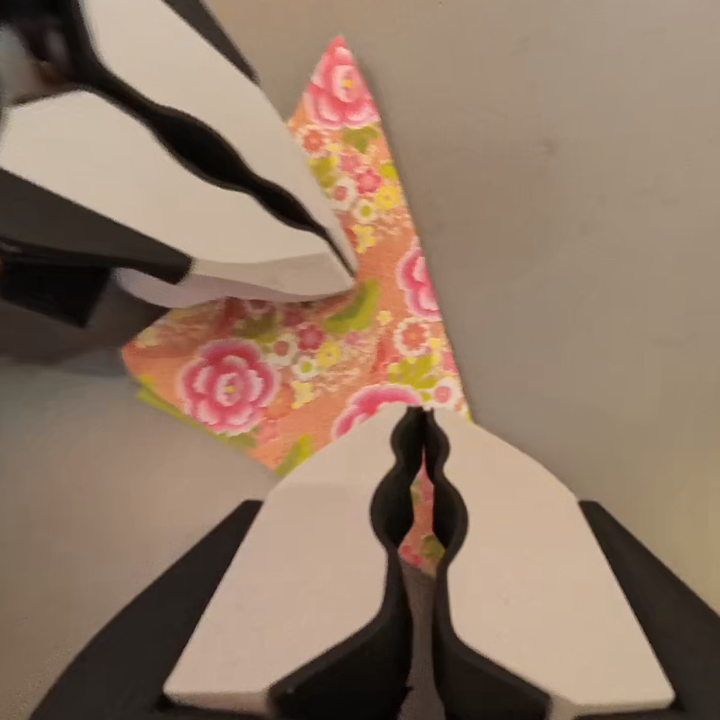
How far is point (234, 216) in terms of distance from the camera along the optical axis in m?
0.152

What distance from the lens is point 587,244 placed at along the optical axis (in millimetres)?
171

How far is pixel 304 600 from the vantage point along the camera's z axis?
72 millimetres

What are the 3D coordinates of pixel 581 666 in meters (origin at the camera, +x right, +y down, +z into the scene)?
(0.028, 0.039, 0.058)

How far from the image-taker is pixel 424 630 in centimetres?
13.7

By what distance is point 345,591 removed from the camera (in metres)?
0.072

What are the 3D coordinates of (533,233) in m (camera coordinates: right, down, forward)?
(0.059, -0.040, 0.178)

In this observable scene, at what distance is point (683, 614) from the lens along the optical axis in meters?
0.063

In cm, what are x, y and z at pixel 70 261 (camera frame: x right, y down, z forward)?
(-6.2, -1.9, 13.2)

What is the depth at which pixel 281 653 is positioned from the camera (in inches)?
2.50

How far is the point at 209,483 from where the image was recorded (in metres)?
0.172

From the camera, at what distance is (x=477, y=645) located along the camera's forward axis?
0.202 feet

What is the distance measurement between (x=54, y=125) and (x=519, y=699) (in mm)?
143
